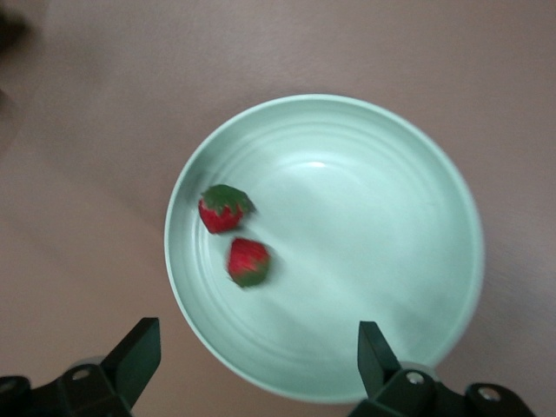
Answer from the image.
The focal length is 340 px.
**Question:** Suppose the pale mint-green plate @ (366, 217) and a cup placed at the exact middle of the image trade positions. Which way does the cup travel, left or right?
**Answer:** Right.

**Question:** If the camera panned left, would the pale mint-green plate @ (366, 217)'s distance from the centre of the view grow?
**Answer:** Yes.

